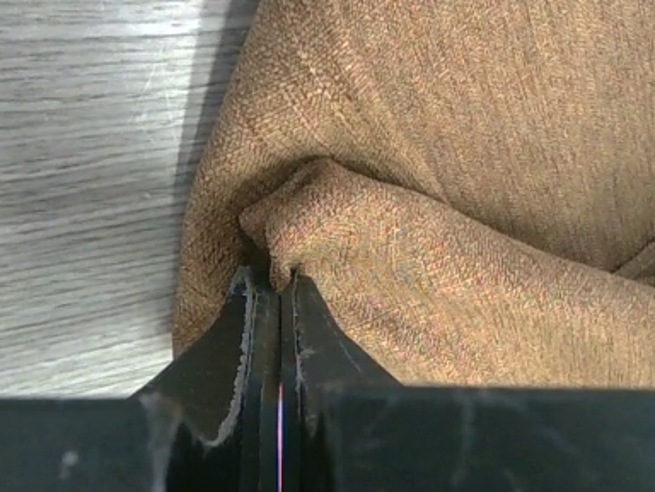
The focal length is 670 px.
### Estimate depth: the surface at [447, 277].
172 mm.

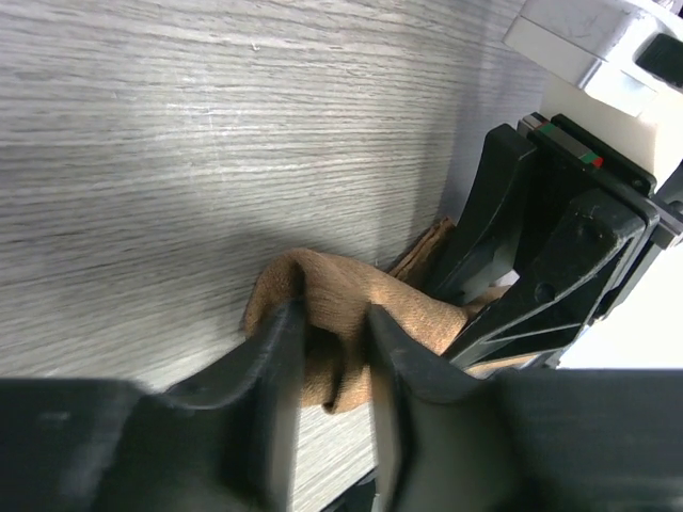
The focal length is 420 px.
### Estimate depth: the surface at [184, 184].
119 mm.

